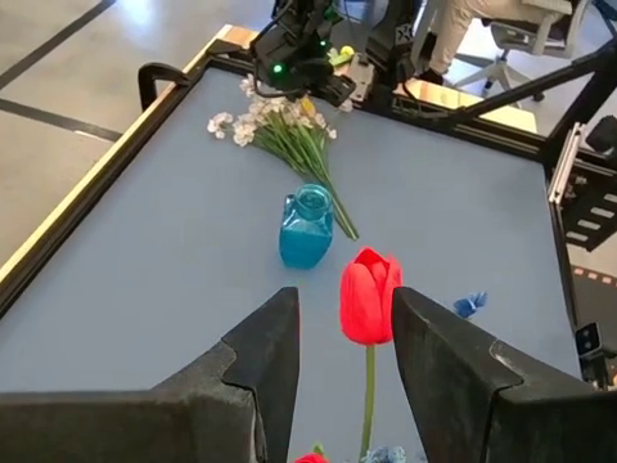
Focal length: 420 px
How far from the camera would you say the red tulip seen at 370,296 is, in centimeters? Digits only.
19.7
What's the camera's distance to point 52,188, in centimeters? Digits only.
159.2
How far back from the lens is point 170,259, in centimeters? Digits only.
56.9
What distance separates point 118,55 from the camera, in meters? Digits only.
2.183
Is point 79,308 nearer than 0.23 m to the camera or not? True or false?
false
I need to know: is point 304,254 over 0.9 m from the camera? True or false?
false
